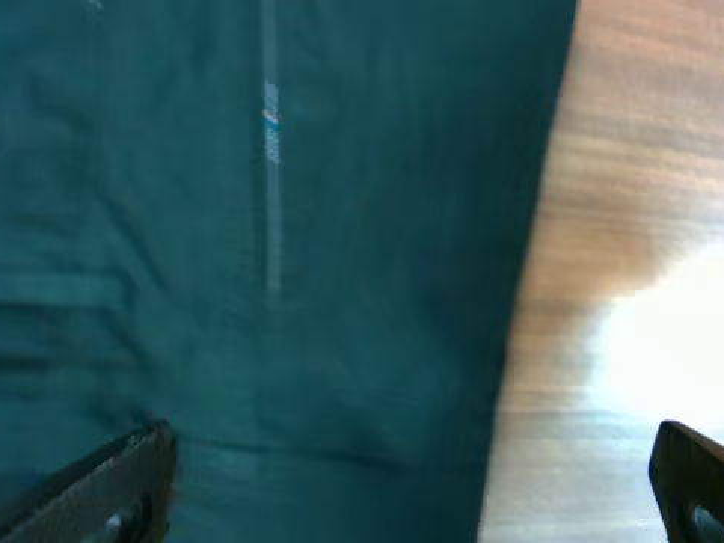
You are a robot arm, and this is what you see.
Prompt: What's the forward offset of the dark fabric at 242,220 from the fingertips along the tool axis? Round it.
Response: Around 14 cm

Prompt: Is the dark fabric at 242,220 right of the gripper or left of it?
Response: Left

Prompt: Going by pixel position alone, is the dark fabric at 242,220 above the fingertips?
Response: Yes

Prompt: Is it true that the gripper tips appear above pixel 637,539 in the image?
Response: Yes

